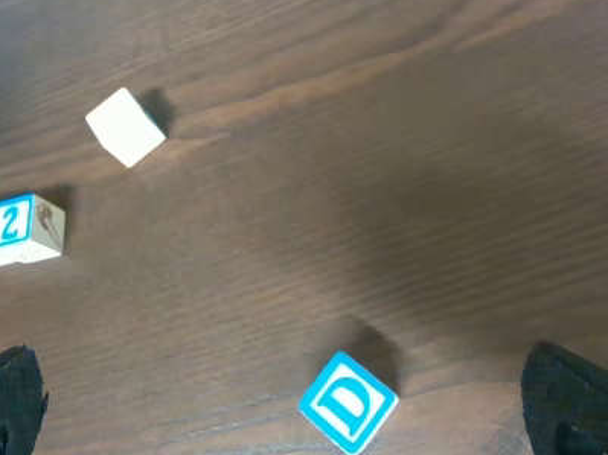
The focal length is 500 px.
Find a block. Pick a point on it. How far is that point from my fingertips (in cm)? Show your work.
Where the fingertips would meet: at (273, 384), depth ~ 9.5 cm
Block: at (348, 404), depth ~ 19.9 cm
Ahead = object depth - fingertip depth = 19.9 - 9.5 = 10.4 cm
Right of the fingertips ~ 3.0 cm
Down from the fingertips ~ 4.6 cm
Total distance = sqrt(ahead**2 + right**2 + down**2) = sqrt(10.4**2 + 3.0**2 + 4.6**2) = 11.8 cm
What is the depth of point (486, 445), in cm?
20.7
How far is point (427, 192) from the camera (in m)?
0.254
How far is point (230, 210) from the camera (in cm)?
28.0
